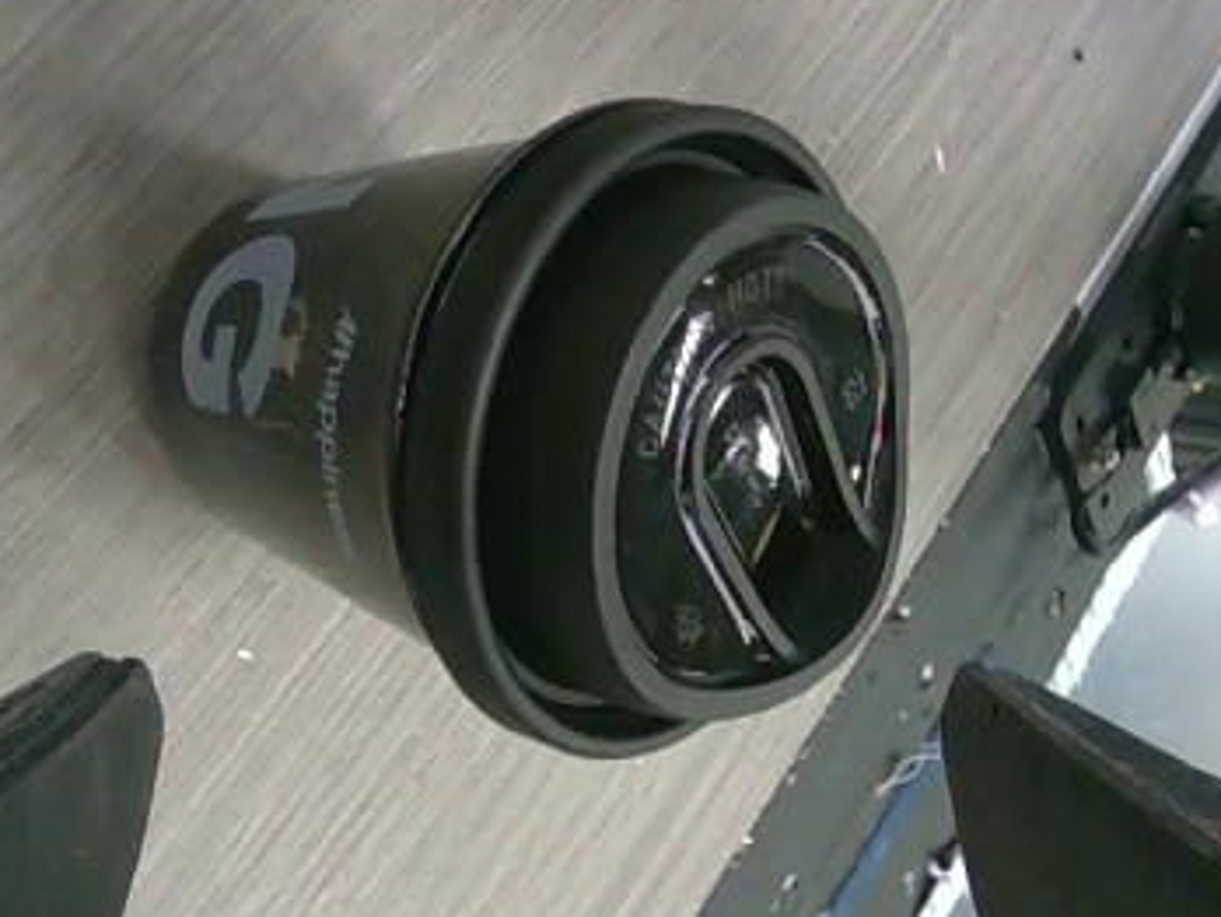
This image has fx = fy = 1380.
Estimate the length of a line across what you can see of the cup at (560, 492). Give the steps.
True span ~ 8.3 cm
Edges: (475, 148), (626, 753)
Span in pixels = sqrt((626 - 475)**2 + (753 - 148)**2) = 624 px
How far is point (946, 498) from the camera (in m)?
0.436
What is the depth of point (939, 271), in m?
0.408
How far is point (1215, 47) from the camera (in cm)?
51.3
